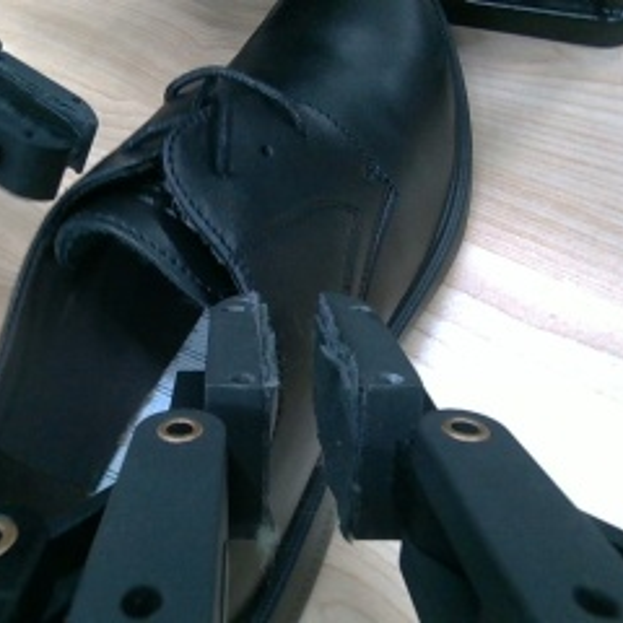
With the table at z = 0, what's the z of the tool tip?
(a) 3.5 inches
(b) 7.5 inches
a
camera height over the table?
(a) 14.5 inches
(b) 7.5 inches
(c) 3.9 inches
b
